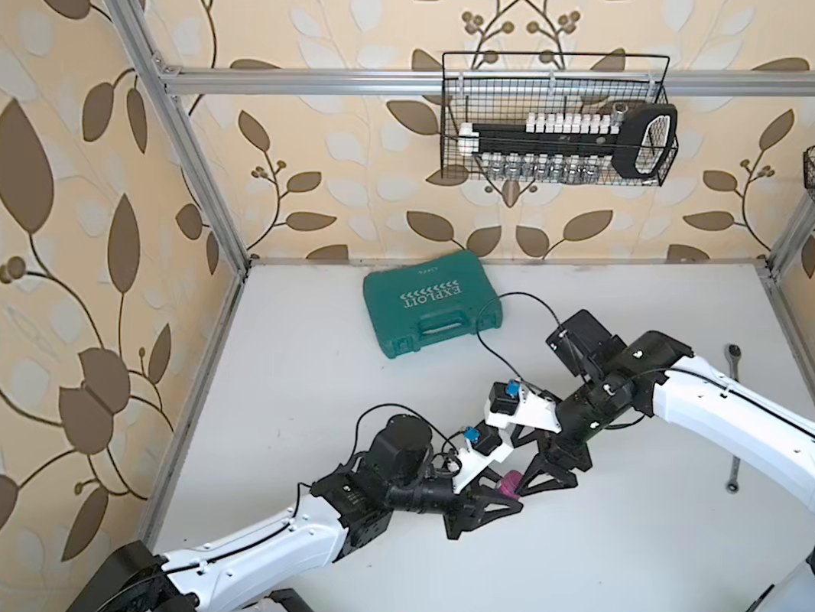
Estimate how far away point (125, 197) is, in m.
0.888
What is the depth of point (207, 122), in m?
1.022
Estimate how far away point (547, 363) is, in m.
0.691
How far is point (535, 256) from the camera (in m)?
1.266
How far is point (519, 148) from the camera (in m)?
0.864
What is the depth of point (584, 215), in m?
1.172
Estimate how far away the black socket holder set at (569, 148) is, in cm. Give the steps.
Endpoints: (567, 113), (571, 184)
Real size ≈ 11.5 cm
Size in the image = √((571 − 567)² + (184 − 113)²) = 71 px
Focal length ≈ 560 px
Depth = focal length × real size / size in the image = 560 × 11.5 / 71 = 90.7 cm
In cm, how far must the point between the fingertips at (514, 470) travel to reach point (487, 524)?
7.7
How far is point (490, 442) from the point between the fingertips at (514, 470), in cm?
10.2
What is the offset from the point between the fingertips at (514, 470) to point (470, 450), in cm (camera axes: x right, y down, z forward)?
-5.8, -4.3, -7.5
